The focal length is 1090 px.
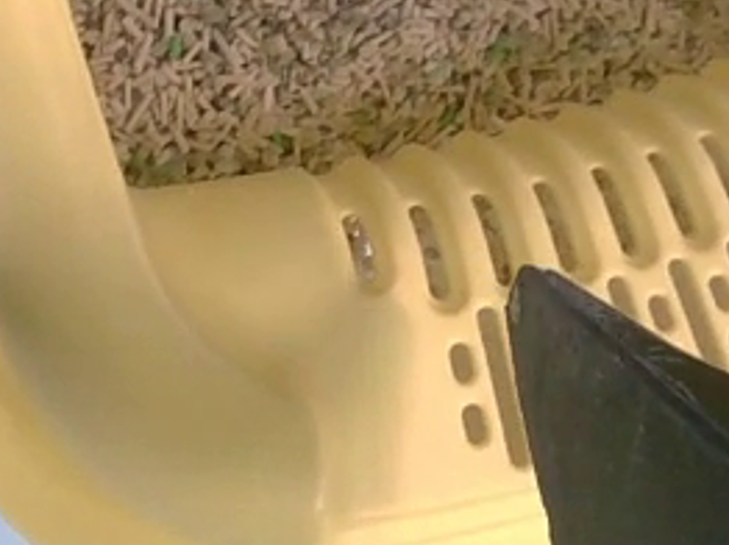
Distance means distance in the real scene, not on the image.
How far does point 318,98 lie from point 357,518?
0.09 metres

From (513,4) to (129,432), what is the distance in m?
0.13

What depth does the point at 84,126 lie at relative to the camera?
0.473 feet

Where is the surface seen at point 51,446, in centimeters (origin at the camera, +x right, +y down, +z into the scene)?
(-4.5, 2.5, 15.4)

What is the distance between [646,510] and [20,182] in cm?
8.7

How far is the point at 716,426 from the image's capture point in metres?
0.09

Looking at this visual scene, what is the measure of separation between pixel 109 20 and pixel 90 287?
73mm

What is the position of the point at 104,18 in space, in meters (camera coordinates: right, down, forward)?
(-0.050, -0.048, 0.199)

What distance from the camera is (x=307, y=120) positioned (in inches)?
8.45

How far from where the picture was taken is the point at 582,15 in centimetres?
24.0

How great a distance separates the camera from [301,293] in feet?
0.58

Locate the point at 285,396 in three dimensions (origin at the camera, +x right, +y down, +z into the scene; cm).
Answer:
(-1.3, 1.9, 16.7)

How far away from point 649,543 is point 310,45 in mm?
135

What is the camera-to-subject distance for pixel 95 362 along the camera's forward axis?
0.493ft

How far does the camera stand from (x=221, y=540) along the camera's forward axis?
0.16m

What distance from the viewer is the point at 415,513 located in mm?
172

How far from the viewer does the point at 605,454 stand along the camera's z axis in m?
0.11
